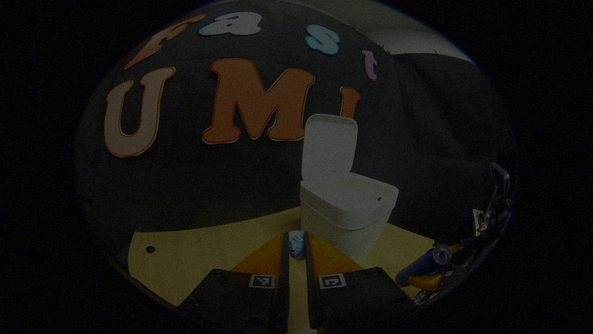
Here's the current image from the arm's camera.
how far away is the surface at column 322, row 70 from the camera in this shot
It's 46.3 cm away.
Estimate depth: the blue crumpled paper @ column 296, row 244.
11.3 cm from the camera.
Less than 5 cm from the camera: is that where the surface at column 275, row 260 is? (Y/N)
N
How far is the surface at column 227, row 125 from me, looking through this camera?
It's roughly 36.8 cm from the lens.
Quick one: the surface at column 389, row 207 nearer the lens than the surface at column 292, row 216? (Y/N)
Y
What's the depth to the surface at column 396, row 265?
33.1 cm or so.
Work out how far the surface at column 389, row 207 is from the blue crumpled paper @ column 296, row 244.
Close to 26.6 cm.
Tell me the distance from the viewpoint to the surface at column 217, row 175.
41.5 cm.
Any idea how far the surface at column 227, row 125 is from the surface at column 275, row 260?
They're about 39.9 cm apart.
